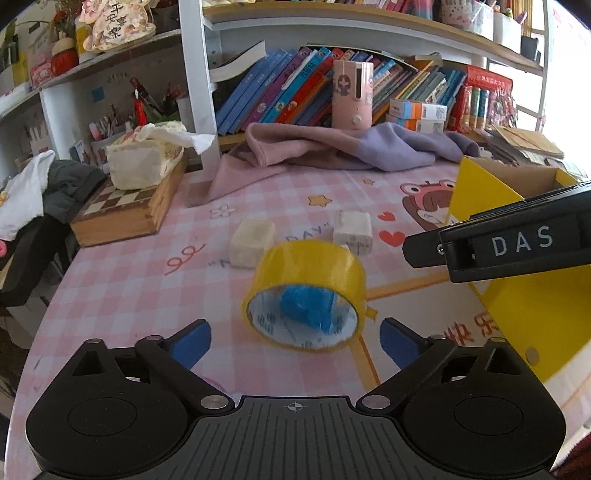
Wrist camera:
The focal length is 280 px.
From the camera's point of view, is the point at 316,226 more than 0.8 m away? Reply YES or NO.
NO.
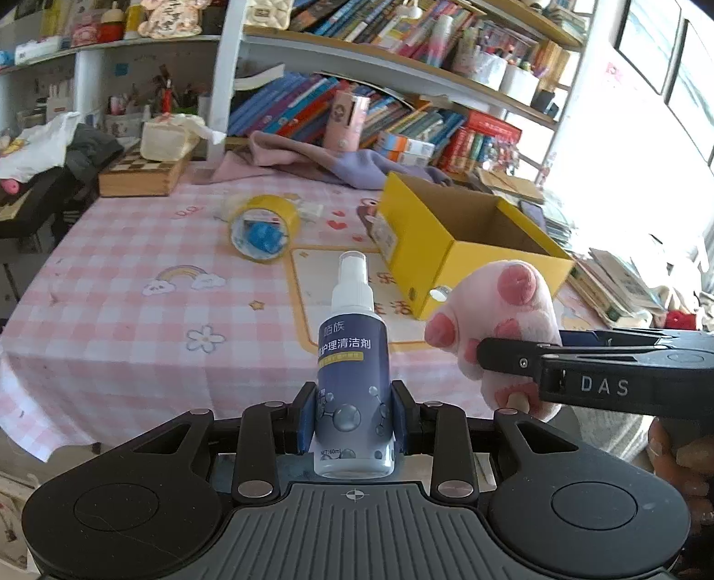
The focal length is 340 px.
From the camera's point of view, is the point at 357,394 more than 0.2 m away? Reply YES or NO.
NO.
